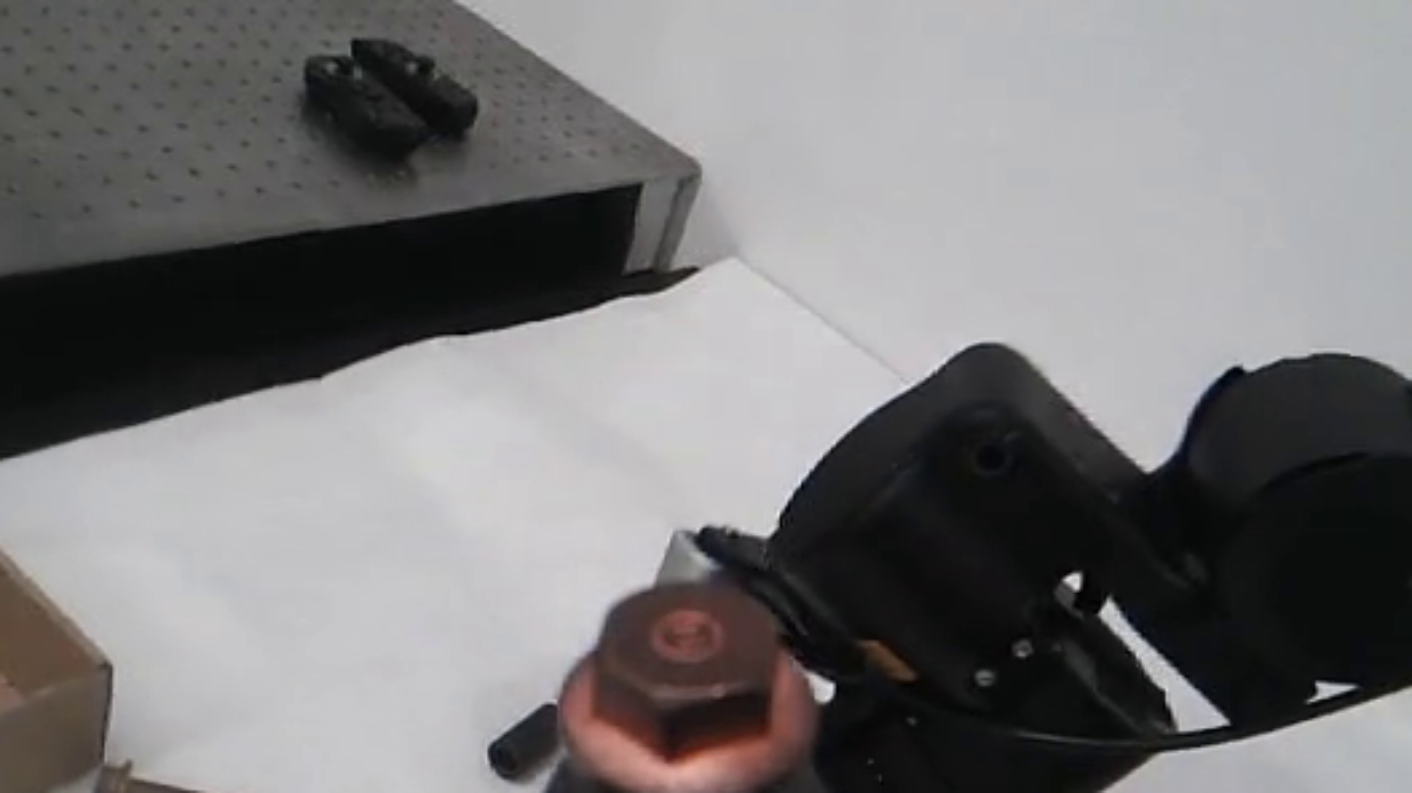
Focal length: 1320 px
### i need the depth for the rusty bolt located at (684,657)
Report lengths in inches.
3.8 inches

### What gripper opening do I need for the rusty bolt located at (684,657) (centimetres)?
1.3 centimetres

